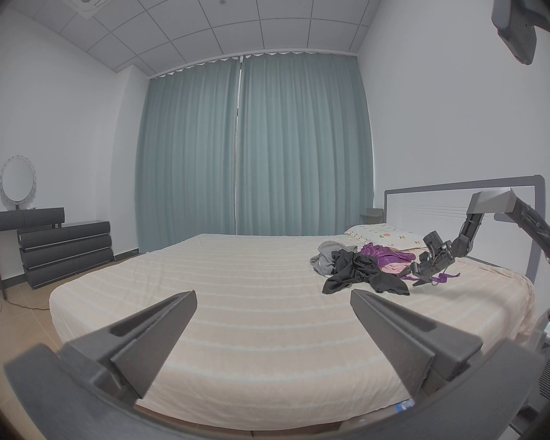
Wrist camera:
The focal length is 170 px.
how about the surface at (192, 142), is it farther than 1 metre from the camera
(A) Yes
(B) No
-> A
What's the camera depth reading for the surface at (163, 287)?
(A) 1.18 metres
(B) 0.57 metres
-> B
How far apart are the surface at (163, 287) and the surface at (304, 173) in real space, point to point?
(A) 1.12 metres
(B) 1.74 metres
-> B
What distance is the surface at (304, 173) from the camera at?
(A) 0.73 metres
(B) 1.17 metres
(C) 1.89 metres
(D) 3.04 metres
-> C
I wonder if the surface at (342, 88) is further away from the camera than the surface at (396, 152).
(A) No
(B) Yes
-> B
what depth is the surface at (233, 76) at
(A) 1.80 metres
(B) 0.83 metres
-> A
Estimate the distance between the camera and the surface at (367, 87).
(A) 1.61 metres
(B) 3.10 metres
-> A
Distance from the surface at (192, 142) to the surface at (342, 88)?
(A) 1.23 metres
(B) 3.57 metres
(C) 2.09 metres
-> C
